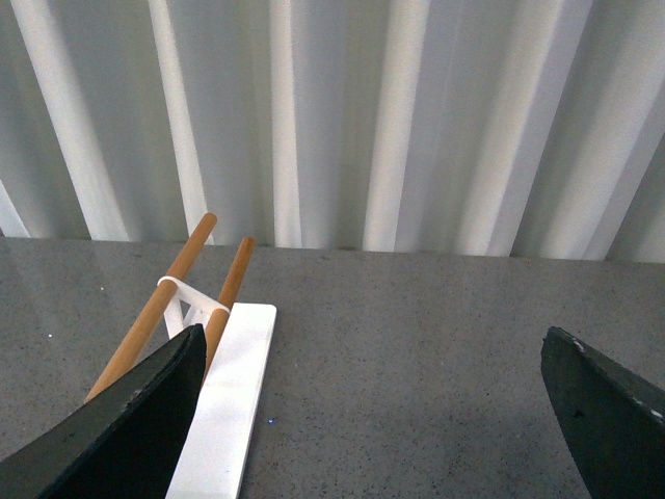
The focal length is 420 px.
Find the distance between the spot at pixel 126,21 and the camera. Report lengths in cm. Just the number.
52.5

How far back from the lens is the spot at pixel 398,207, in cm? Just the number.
64.0

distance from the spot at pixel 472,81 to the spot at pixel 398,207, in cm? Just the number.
20.2

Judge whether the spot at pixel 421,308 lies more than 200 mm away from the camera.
yes

